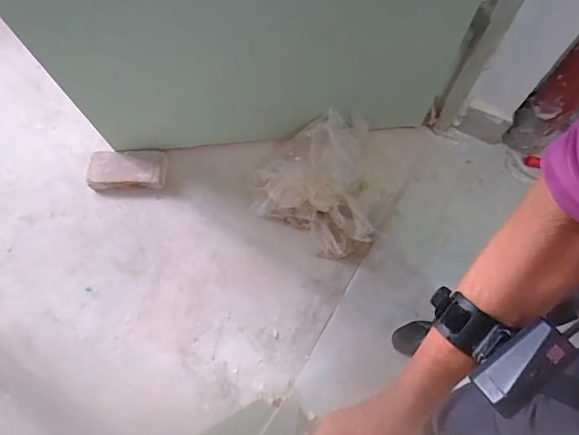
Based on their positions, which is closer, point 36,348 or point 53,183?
point 36,348

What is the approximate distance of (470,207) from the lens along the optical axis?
3.855ft

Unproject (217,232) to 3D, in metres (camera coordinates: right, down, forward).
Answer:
(-0.218, 0.045, 1.189)

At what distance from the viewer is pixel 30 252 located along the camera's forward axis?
123.7cm

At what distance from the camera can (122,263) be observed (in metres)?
1.16

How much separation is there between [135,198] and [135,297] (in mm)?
318

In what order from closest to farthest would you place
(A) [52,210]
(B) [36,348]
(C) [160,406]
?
(C) [160,406] < (B) [36,348] < (A) [52,210]

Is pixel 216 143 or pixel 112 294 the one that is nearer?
pixel 112 294

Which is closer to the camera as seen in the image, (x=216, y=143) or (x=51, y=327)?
(x=51, y=327)

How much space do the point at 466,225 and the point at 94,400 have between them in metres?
1.09

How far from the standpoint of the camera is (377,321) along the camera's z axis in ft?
3.46

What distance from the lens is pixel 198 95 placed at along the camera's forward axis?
1.00 meters

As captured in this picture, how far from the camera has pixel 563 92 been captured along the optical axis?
3.338 ft

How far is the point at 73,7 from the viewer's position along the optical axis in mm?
713

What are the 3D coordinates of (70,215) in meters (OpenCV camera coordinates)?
(-0.692, -0.006, 1.248)

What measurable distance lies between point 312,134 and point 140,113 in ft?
1.56

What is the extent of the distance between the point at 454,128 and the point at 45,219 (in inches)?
52.47

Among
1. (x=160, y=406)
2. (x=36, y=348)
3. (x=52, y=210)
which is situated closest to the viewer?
(x=160, y=406)

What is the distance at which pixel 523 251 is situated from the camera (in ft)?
0.97

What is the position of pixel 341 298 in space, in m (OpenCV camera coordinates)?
(0.145, 0.224, 1.095)

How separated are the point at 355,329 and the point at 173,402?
0.50m

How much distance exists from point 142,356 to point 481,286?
0.96 meters

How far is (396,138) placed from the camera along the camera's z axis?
4.189 ft
